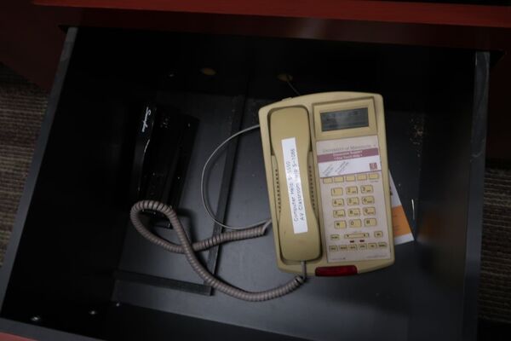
dist the telephone keypad at (358, 216) to the beige telephone at (329, 182)? I need it in mm. Format: JSON -> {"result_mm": 54}
What's the distance from my viewpoint to the telephone keypad at (358, 216)? I need it in mm. Format: JSON -> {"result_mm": 665}
What's the z-distance of the beige telephone at (329, 182) from the camera? I need it in mm. Format: JSON -> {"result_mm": 671}
The white label sticker at (294, 185) from the red button on phone at (335, 271), distance? I need it in mm. Format: JSON -> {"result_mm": 119}
Is the point at (153, 222) located more distant from the camera compared to the red button on phone at (335, 271)? Format: JSON -> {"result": true}
